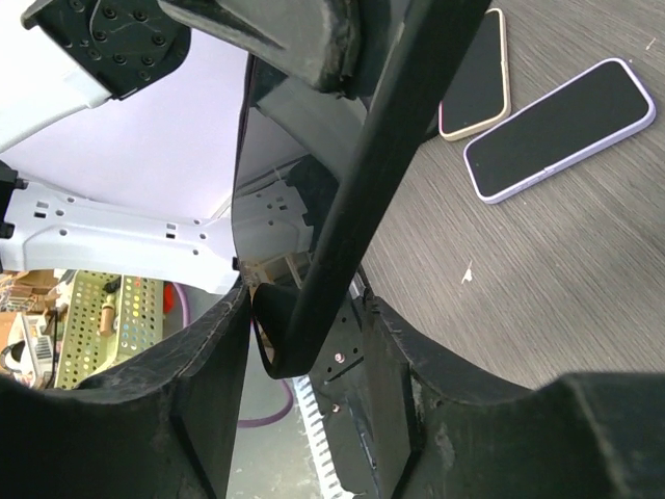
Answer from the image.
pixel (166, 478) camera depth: 7 centimetres
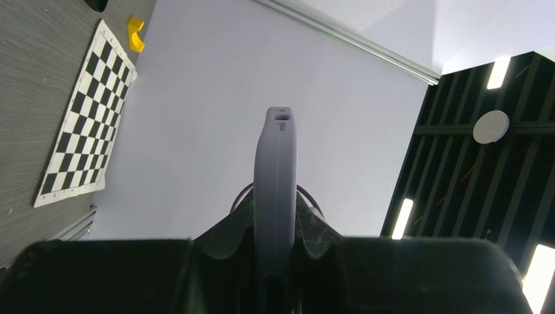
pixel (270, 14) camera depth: 86 centimetres
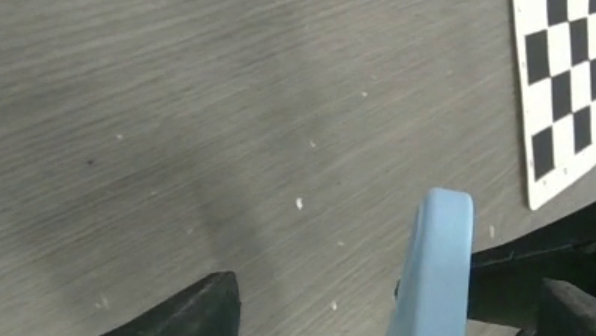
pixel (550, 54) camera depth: 48 centimetres
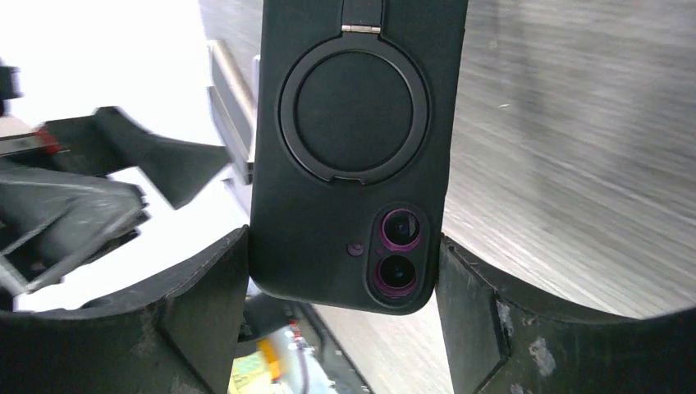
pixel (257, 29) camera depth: 33 centimetres
